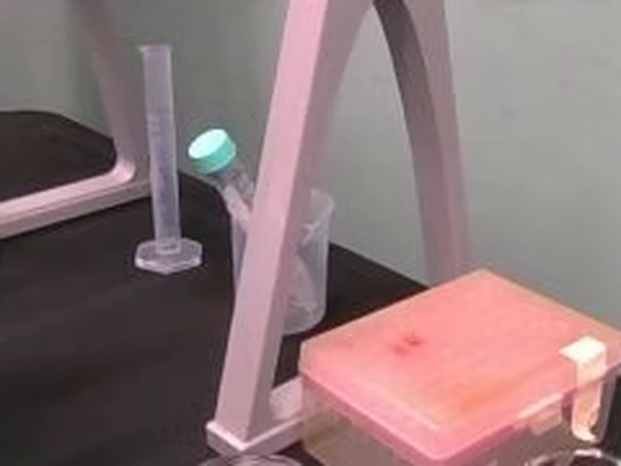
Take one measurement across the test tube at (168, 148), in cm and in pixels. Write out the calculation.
Physical span ≈ 13.6 cm
Endpoints: (168, 45), (168, 273)
Span in the image = 273 − 45 = 228 px
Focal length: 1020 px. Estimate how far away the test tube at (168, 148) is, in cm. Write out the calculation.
Depth = focal length × physical span ÷ span in the image = 1020 × 13.6 ÷ 228 = 60.8 cm
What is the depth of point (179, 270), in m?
0.612
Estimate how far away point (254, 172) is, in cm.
112.5
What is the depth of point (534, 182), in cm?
83.7
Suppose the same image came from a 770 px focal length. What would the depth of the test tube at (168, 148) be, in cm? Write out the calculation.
Depth = focal length × physical span ÷ span in the image = 770 × 13.6 ÷ 228 = 45.9 cm
